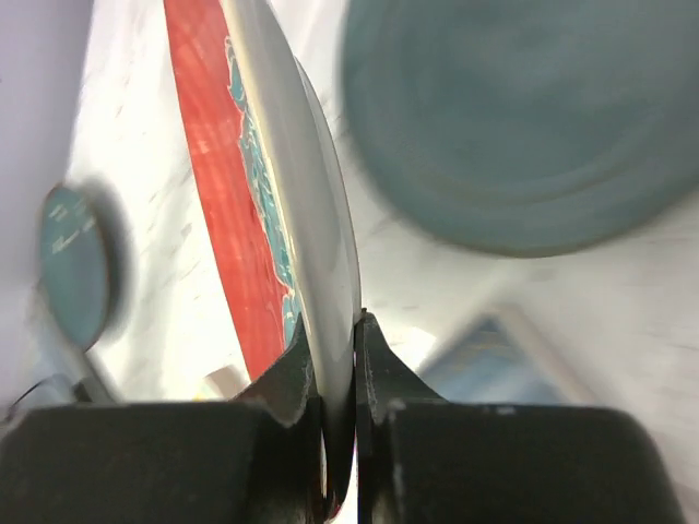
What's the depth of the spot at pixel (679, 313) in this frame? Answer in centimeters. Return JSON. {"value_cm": 19.2}
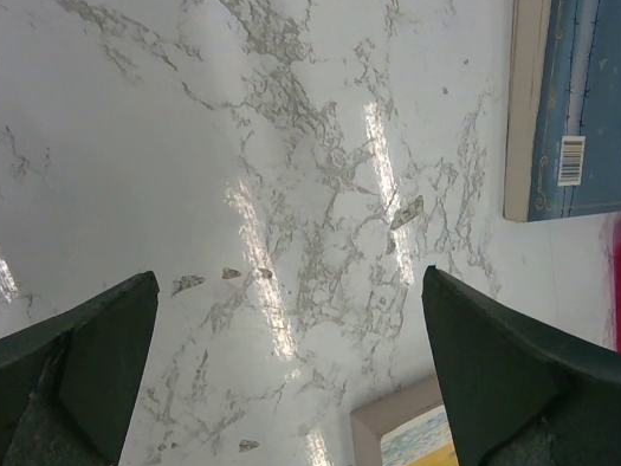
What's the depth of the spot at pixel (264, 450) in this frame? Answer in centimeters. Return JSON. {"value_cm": 23.9}
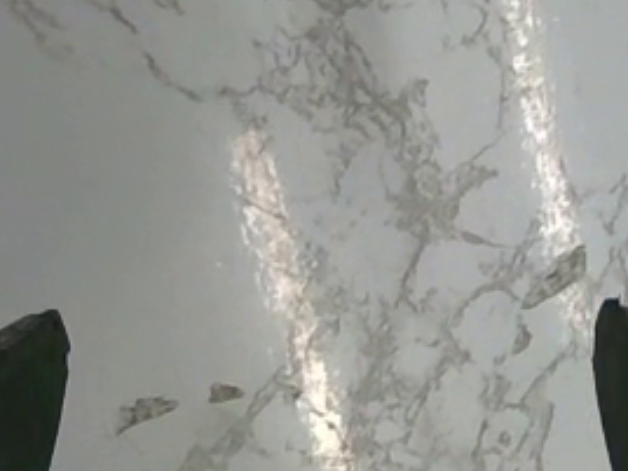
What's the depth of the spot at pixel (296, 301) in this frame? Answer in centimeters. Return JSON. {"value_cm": 24.2}
